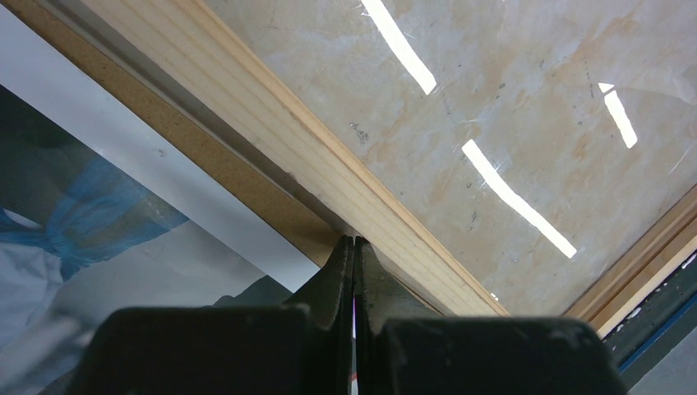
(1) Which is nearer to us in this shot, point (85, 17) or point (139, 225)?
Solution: Point (85, 17)
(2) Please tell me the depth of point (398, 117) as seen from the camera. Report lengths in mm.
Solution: 141 millimeters
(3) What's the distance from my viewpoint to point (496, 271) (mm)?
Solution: 207 millimeters
